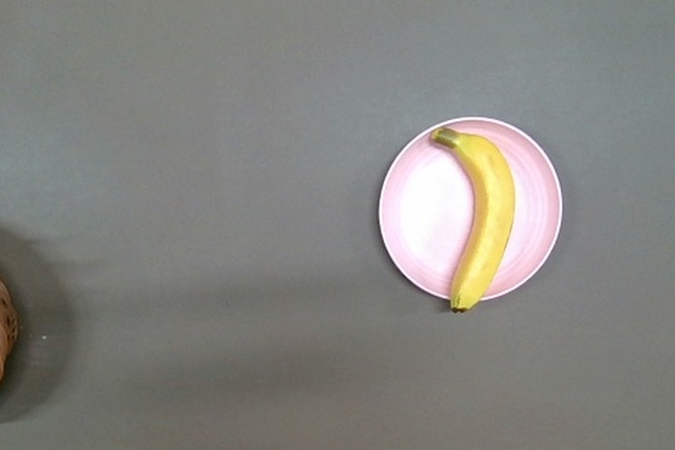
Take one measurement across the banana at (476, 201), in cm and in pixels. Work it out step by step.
Real size ≈ 16.0 cm
Edges: (469, 134), (487, 287)
Size in the image = sqrt((487 - 469)^2 + (287 - 134)^2) = 154 px
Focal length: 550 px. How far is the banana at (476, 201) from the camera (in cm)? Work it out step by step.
Depth = focal length * real size / size in the image = 550 * 16.0 / 154 = 57.1 cm
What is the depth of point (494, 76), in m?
0.59
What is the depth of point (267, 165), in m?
0.61
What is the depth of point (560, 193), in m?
0.59
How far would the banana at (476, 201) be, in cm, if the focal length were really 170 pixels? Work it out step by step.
Depth = focal length * real size / size in the image = 170 * 16.0 / 154 = 17.7 cm
